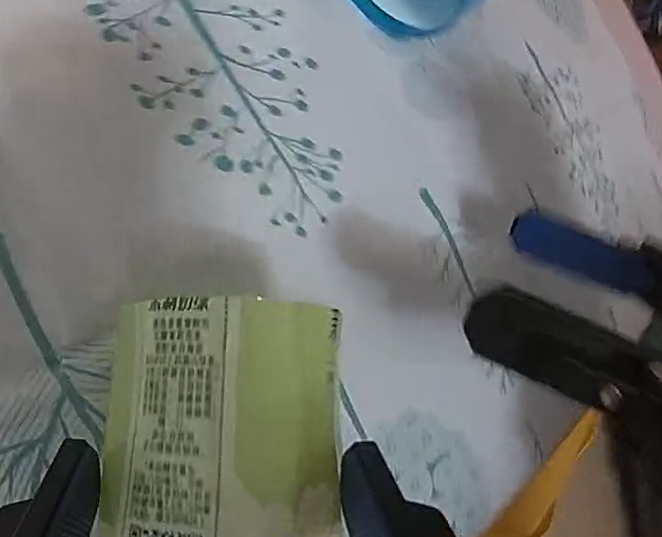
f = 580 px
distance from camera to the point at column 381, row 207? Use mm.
238 millimeters

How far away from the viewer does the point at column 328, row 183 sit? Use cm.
22.4 centimeters

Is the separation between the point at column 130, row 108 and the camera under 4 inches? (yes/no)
no

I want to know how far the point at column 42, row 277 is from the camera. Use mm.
155 millimeters

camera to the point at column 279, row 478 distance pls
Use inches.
4.0 inches

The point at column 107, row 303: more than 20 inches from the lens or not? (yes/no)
no

